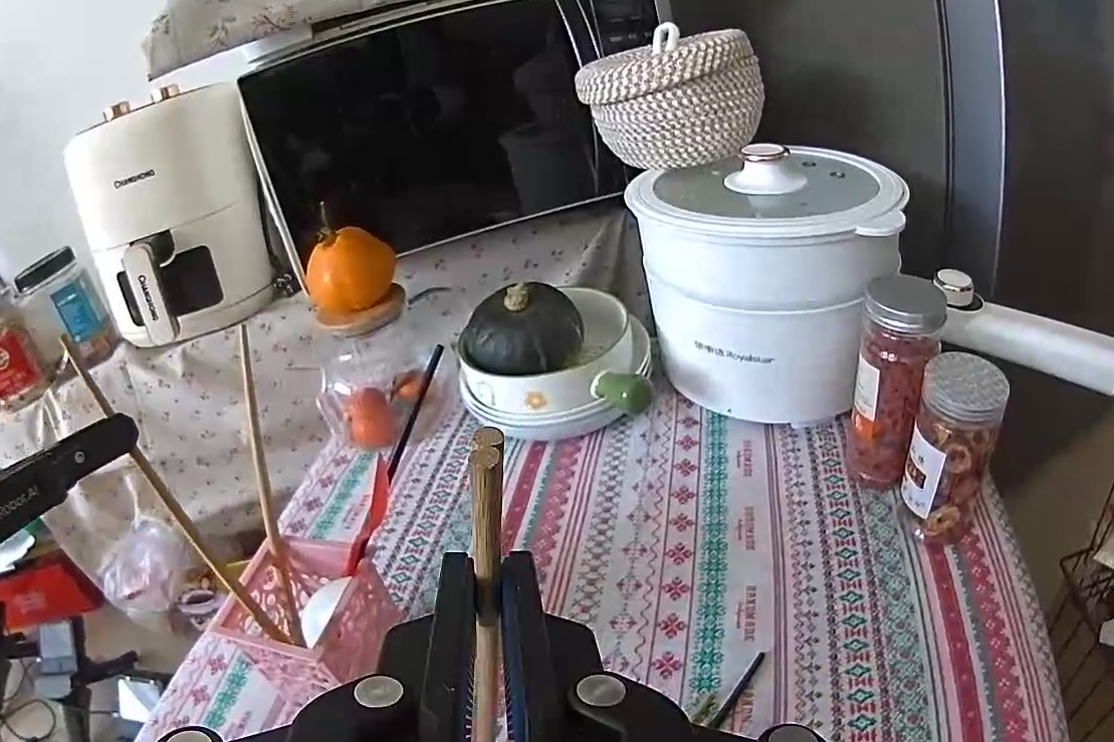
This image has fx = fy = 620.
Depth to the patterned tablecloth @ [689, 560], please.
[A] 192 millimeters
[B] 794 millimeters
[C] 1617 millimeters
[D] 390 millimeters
[D]
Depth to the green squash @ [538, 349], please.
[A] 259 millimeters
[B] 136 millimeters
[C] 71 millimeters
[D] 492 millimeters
[D]
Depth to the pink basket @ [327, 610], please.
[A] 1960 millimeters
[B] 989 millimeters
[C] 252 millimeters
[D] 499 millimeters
[C]
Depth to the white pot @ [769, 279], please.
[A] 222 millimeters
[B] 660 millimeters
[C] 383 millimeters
[C]
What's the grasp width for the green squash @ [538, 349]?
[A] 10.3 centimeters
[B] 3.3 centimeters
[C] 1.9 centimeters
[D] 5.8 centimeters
[A]
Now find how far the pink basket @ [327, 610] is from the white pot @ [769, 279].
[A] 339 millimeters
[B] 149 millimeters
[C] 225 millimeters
[A]
